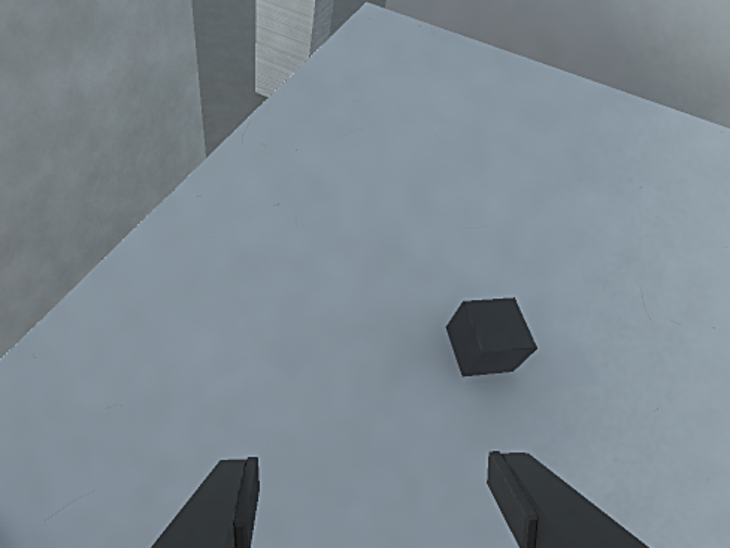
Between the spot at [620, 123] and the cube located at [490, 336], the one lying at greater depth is the spot at [620, 123].
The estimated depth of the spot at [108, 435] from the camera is 245 millimetres.
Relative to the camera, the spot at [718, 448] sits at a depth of 314 millimetres.
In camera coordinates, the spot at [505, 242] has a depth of 379 millimetres.
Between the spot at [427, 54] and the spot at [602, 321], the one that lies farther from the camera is the spot at [427, 54].
